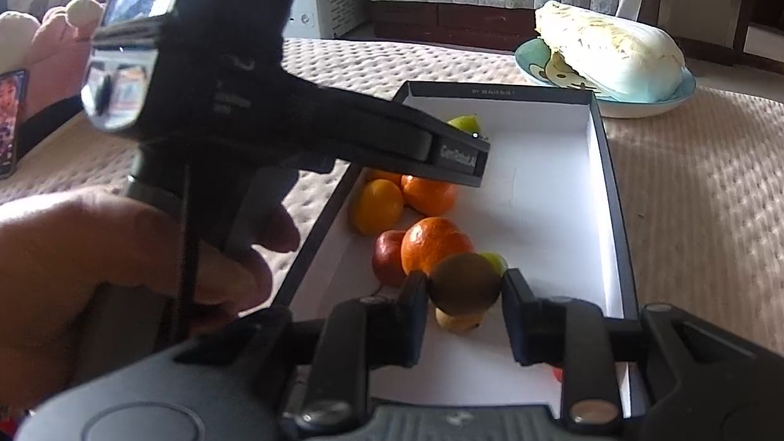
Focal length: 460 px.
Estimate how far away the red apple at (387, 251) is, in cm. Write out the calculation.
Actual size ≈ 3.2 cm
Endpoints: (387, 230), (389, 285)
Apparent size = √((389 − 387)² + (285 − 230)²) = 55 px
Distance = focal length × actual size / apparent size = 460 × 3.2 / 55 = 26.8 cm
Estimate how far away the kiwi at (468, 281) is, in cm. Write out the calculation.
Actual size ≈ 2.0 cm
Endpoints: (436, 305), (492, 265)
Apparent size = √((492 − 436)² + (305 − 265)²) = 69 px
Distance = focal length × actual size / apparent size = 460 × 2.0 / 69 = 13.3 cm
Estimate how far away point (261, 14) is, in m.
0.104
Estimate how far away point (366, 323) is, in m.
0.084
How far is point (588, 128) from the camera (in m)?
0.398
